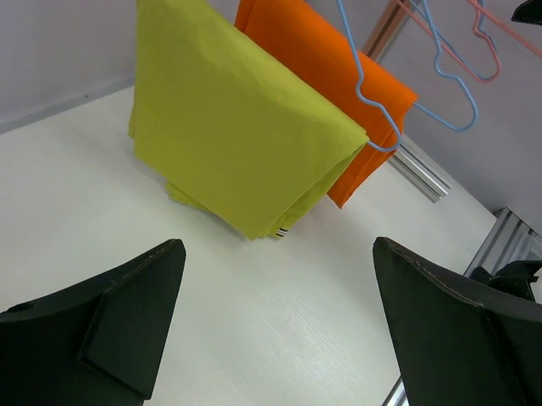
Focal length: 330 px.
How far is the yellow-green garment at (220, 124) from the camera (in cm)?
42.5
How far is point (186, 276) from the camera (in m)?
0.498
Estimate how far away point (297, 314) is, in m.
0.517
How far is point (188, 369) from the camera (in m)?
0.440
